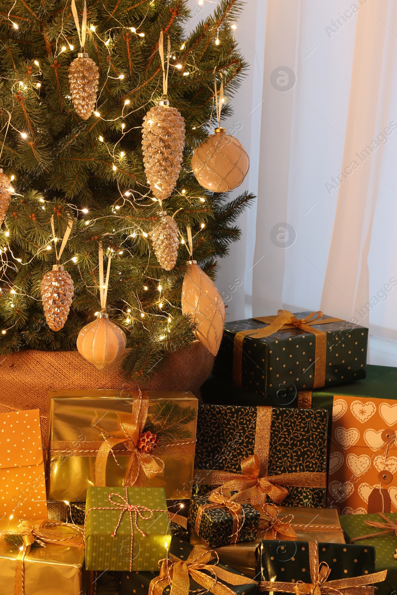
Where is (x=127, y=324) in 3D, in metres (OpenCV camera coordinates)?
(-0.15, 0.06, 1.29)

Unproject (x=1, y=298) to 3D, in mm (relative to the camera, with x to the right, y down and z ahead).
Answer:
(-396, 3, 1220)

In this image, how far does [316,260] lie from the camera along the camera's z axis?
1891mm

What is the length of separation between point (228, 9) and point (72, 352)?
0.74 meters

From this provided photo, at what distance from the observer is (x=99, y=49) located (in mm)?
1138

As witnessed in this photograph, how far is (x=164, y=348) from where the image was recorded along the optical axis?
1.21m

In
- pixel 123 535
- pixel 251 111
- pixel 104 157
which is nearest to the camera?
pixel 123 535

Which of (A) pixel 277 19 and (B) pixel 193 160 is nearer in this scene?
(B) pixel 193 160

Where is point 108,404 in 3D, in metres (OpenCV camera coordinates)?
(-0.17, 0.20, 1.14)

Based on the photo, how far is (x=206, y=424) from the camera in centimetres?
125

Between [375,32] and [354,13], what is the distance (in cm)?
15

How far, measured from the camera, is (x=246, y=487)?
1197 millimetres

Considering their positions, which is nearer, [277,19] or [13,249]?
[13,249]

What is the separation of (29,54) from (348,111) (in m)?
0.89

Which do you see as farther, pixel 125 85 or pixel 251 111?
pixel 251 111

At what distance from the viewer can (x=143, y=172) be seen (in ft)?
3.89

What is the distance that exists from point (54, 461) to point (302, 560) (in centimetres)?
48

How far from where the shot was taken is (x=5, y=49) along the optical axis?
112 cm

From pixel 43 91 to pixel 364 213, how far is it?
917 mm

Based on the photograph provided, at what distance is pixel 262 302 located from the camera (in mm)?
1984

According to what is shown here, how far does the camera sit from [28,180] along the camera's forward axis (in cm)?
124

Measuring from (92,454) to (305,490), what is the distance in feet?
1.45

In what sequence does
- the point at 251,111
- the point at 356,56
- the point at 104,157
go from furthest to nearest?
1. the point at 251,111
2. the point at 356,56
3. the point at 104,157
